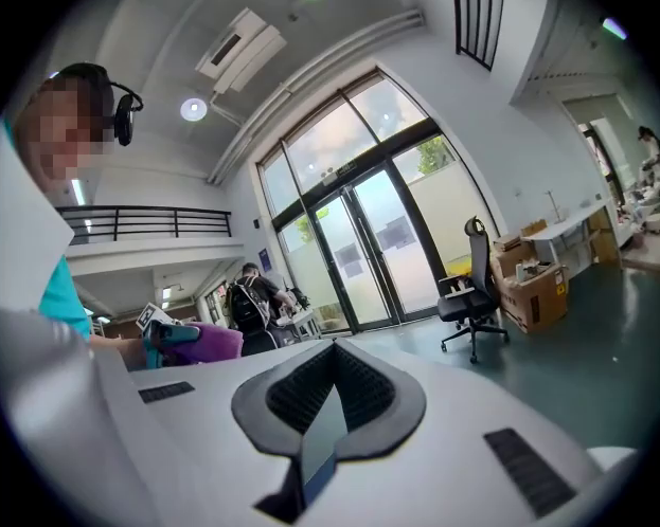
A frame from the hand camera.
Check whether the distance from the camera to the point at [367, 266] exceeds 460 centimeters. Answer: No
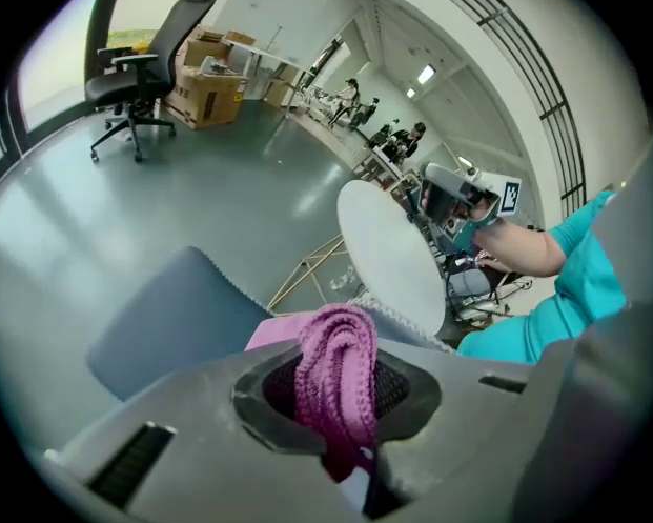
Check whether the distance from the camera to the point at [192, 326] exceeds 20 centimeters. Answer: Yes
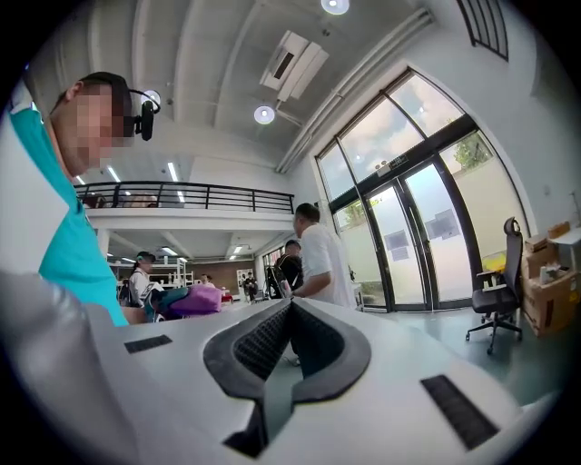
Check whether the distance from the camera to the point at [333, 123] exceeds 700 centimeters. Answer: No
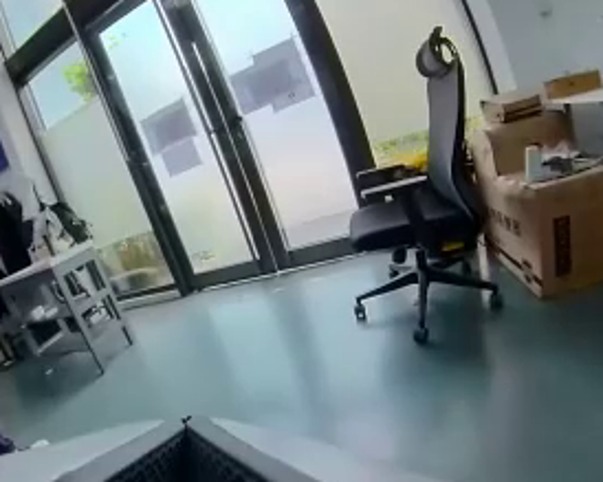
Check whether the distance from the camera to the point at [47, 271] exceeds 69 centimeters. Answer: Yes
